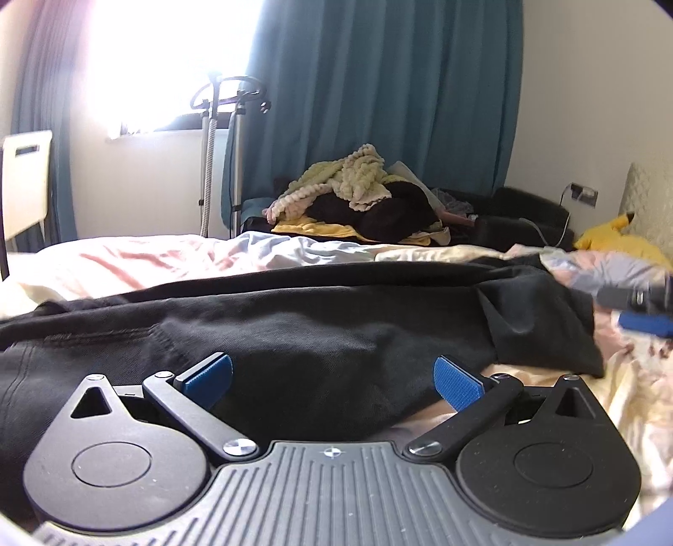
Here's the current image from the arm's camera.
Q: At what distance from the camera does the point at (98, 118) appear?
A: approximately 115.9 cm
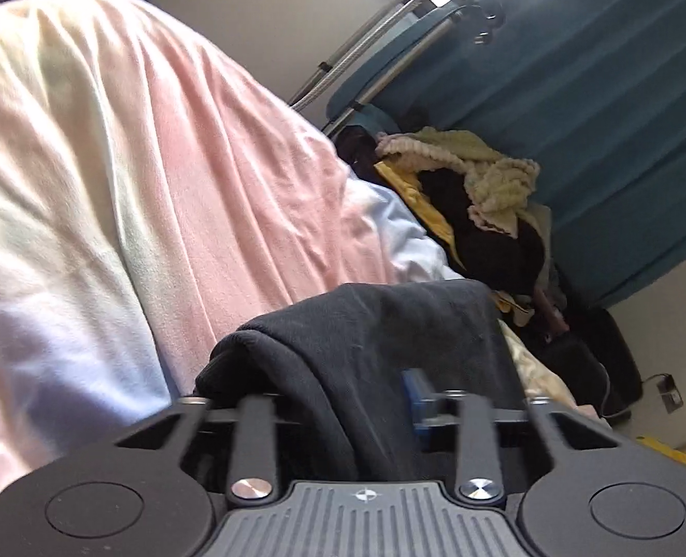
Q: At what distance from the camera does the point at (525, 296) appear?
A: approximately 125.3 cm
